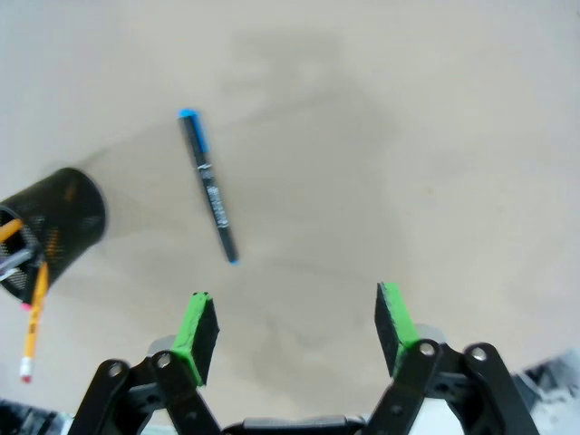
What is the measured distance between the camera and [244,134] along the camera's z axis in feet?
0.797

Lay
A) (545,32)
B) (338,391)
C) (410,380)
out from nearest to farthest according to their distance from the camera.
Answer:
(410,380)
(545,32)
(338,391)

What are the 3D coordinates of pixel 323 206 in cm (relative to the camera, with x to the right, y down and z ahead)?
(2.7, -1.4, 26.6)

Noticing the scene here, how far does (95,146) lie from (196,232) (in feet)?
0.386

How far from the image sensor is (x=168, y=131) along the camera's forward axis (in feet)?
0.788

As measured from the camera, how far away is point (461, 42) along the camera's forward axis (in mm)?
212

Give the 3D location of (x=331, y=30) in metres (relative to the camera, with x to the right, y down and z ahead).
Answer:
(0.030, -0.143, 0.212)

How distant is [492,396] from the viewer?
72mm

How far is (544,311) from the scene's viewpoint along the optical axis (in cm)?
32.1

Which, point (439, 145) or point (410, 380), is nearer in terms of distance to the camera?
point (410, 380)

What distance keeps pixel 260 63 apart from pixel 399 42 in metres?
0.107

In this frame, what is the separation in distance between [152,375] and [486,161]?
288mm

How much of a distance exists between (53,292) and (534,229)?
531 mm

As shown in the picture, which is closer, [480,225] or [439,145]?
[439,145]

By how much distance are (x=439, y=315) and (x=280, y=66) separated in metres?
0.283

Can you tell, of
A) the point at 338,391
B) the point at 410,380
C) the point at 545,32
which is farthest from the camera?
the point at 338,391

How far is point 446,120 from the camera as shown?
0.238 m

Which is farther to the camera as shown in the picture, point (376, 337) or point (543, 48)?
point (376, 337)

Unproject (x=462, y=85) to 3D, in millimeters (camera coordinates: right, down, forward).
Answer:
(140, -113, 226)

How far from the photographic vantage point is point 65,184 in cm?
22.8

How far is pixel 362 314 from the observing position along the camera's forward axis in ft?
1.011

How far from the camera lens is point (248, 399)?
1.178 ft

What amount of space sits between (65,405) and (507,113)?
2.350ft
